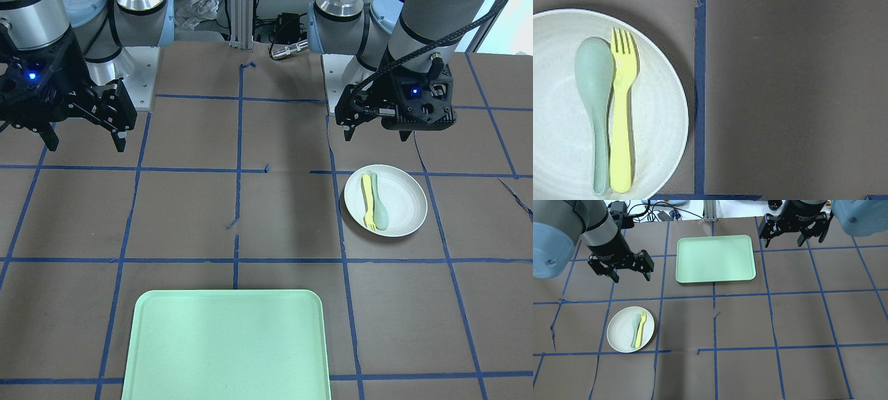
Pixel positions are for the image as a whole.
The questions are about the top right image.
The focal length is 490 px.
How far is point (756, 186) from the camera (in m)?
0.49
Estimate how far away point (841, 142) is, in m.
0.48
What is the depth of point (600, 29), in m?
0.45
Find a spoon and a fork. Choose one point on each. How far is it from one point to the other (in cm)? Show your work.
Spoon: at (595, 100), depth ~ 45.1 cm
Fork: at (622, 123), depth ~ 46.2 cm
Difference across the image ~ 3.1 cm
Depth difference = 46.2 - 45.1 = 1.1 cm
Distance = sqrt(difference across the image**2 + depth difference**2) = sqrt(3.1**2 + 1.1**2) = 3.3 cm
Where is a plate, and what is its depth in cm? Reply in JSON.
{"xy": [533, 123], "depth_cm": 47.5}
